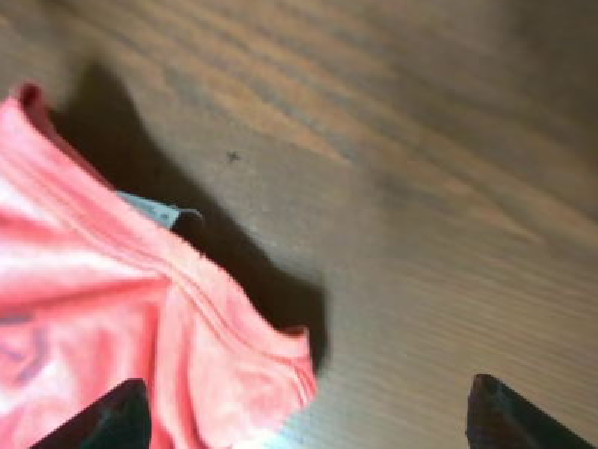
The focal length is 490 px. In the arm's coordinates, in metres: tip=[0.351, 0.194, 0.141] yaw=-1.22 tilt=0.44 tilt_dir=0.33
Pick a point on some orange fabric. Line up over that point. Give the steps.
Orange fabric: at (20, 297)
Going straight down, the gripper lands at: (305, 309)
Error right in the image ≈ -0.136 m
Error up in the image ≈ 0.007 m
Image right, in the arm's axes = (cos(yaw), sin(yaw)) = (cos(-1.22), sin(-1.22)) = (0.344, -0.939)
Image up, in the arm's axes = (-sin(yaw), cos(yaw)) = (0.939, 0.344)
Move = error right × image right + error up × image up = -0.136 × (0.344, -0.939) + 0.007 × (0.939, 0.344) = (-0.040, 0.130) m
Goal = tip + move = (0.351, 0.194) + (-0.040, 0.130) = (0.311, 0.324) m
Distance to move = √((-0.040)² + 0.130²) = 0.136 m
Lined up already (within 0.02 m)? 0.136 ≥ 0.02, so no
